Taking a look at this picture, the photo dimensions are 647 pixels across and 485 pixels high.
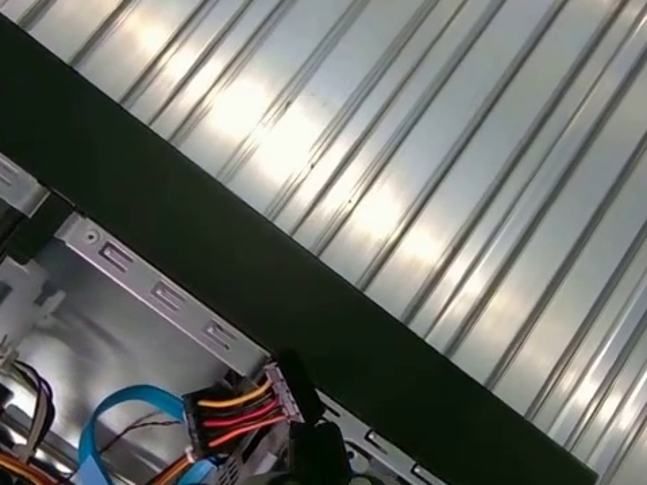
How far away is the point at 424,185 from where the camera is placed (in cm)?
39.0

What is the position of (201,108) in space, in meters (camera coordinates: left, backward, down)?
(0.083, -0.356, -0.091)

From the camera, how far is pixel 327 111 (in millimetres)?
375

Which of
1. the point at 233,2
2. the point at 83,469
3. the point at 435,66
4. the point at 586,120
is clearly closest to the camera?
the point at 83,469

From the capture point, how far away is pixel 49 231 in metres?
0.17

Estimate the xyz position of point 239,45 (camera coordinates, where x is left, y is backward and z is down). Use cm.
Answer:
(5.8, -36.2, -13.6)

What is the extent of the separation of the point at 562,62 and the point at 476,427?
0.33 meters

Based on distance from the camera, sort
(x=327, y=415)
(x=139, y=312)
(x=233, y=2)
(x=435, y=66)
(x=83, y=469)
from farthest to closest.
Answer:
(x=435, y=66) > (x=233, y=2) > (x=139, y=312) > (x=327, y=415) > (x=83, y=469)

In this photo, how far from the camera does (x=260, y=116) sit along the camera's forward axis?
36.5 centimetres

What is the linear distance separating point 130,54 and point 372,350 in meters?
0.27

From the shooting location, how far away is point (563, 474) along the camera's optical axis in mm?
208

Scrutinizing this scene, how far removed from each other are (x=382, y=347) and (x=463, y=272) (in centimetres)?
21.9

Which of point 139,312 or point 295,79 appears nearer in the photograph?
point 139,312

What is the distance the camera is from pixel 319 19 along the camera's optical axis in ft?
1.23

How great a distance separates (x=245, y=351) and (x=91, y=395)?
0.651 ft

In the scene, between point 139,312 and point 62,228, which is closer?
point 62,228

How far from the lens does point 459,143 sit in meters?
0.40

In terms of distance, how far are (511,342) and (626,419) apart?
0.366 feet

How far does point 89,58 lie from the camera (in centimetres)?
34.0

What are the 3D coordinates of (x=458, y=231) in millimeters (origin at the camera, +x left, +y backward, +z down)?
(-98, -396, -8)

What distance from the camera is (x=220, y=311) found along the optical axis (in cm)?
18.0

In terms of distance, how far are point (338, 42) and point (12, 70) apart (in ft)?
0.84

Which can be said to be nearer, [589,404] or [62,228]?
[62,228]
